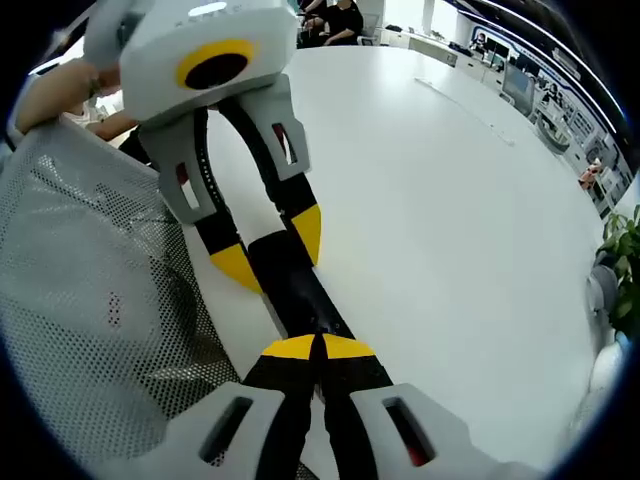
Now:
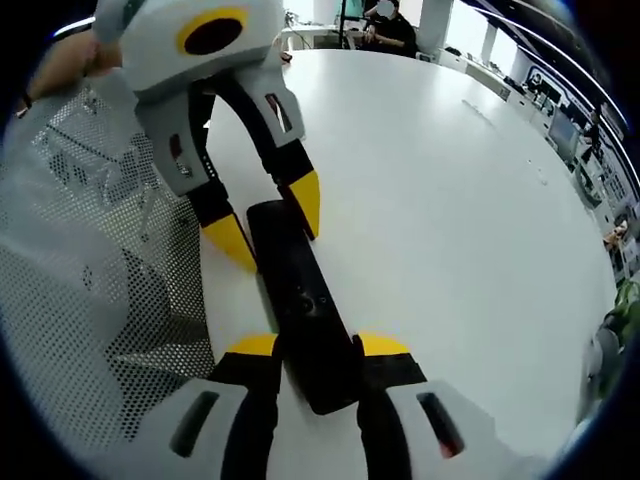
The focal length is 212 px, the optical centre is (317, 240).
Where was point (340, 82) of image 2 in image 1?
[294, 85]
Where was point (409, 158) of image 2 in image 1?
[376, 150]
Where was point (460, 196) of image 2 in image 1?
[430, 177]
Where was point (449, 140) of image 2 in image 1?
[410, 124]
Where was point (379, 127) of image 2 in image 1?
[341, 125]
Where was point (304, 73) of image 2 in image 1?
hidden
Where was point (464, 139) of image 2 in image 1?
[424, 119]
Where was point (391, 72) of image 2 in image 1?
[341, 64]
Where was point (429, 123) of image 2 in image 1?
[388, 111]
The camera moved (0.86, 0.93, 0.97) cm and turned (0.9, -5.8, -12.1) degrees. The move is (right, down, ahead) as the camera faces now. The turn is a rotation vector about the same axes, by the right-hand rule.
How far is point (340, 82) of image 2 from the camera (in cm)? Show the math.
Same point in image 1: (294, 85)
Lens distortion: too large to triangulate
Depth ~ 32.1 cm
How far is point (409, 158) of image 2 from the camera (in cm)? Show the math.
Same point in image 1: (376, 150)
Lens distortion: too large to triangulate
Depth ~ 20.7 cm
